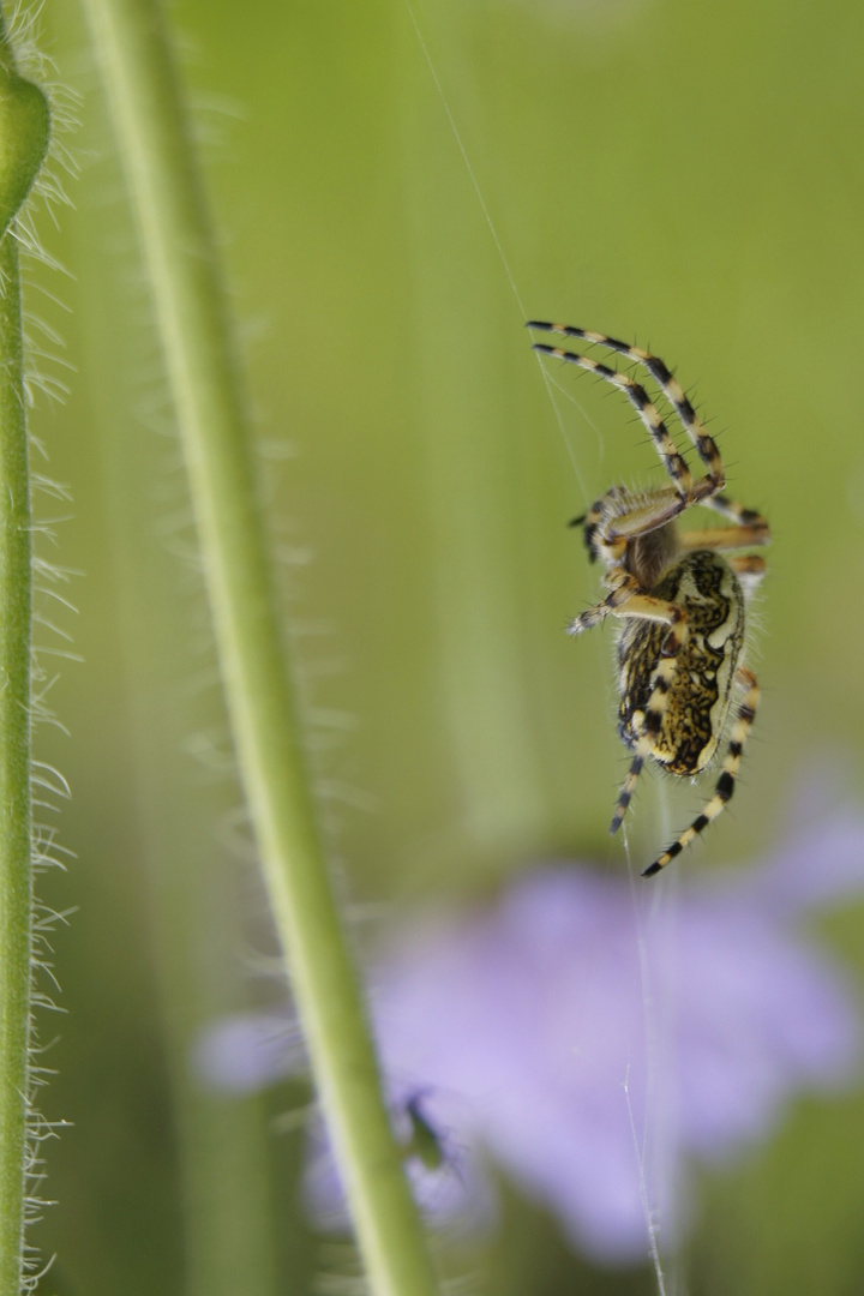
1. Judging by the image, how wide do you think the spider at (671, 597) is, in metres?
That'd be about 0.010m.
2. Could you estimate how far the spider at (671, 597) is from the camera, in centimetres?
Its depth is about 9.2cm.
